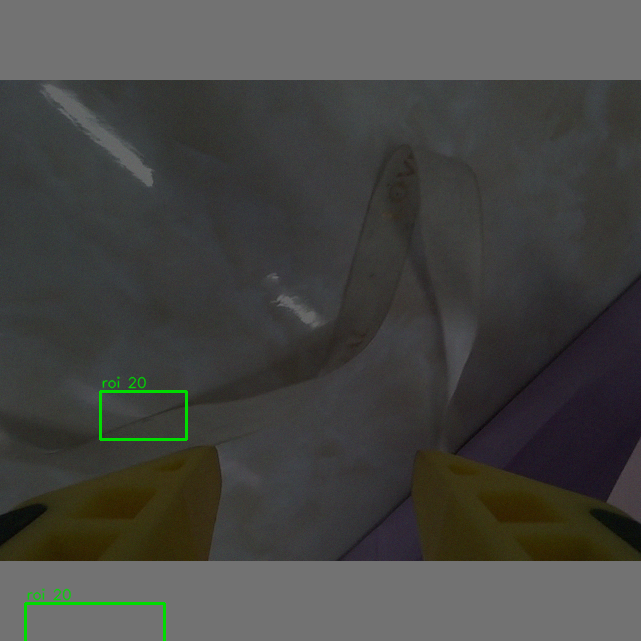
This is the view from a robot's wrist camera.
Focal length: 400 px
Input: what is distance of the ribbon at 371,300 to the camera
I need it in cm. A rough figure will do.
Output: 20 cm
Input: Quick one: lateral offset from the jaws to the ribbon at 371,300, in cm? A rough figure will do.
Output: right 3 cm
